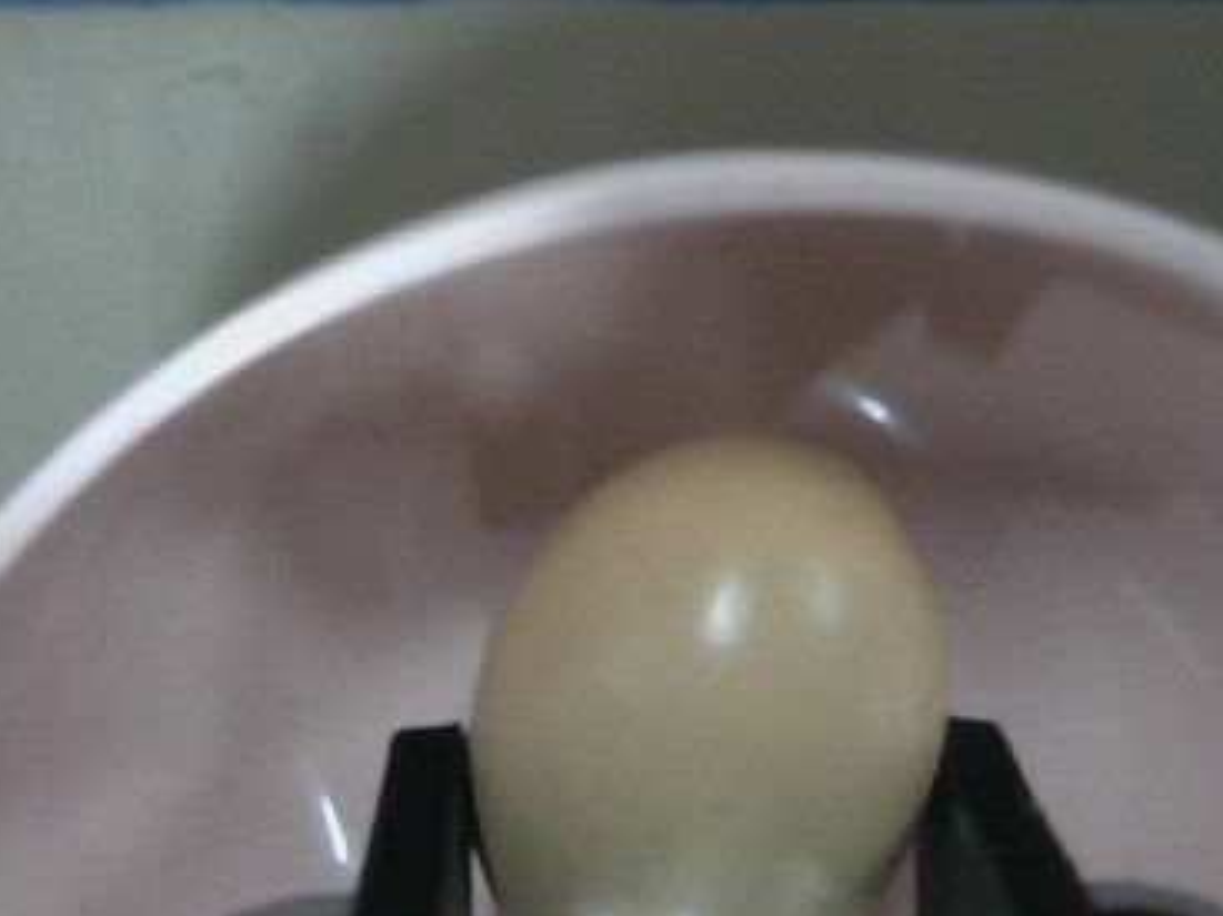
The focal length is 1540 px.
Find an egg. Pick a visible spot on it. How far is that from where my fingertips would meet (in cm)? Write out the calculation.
Where the fingertips would meet: pixel (687, 821), depth ≈ 16.0 cm
Egg: pixel (711, 681), depth ≈ 14.2 cm
Ahead = object depth - fingertip depth = 14.2 - 16.0 = -1.8 cm
Right of the fingertips ≈ 0.1 cm
Down from the fingertips ≈ -2.0 cm
Total distance = √(ahead² + right² + down²) = √((-1.8)² + 0.1² + (-2.0)²) = 2.7 cm
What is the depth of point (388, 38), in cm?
16.6
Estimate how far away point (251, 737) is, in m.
0.172
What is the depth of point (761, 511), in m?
0.148
